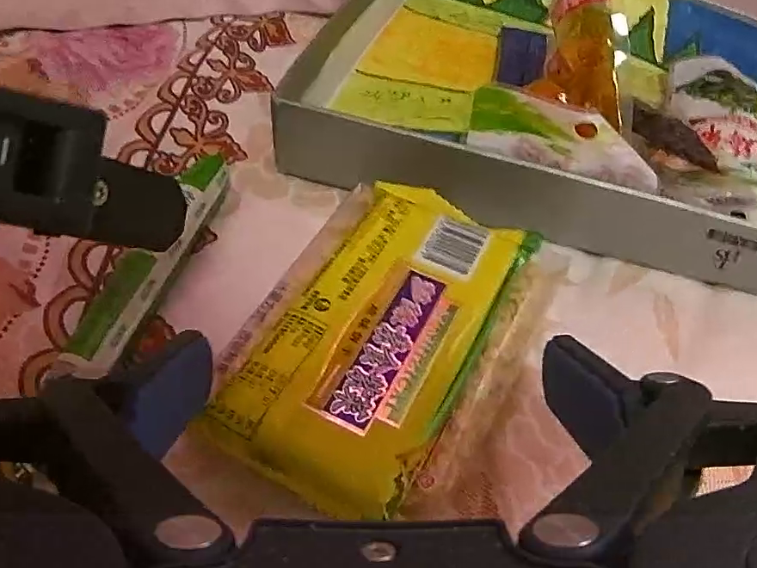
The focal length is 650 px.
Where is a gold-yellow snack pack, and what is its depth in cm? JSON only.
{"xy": [339, 396], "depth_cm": 15.3}
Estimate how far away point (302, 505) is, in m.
0.154
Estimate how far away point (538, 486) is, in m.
0.164
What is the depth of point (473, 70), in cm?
34.1
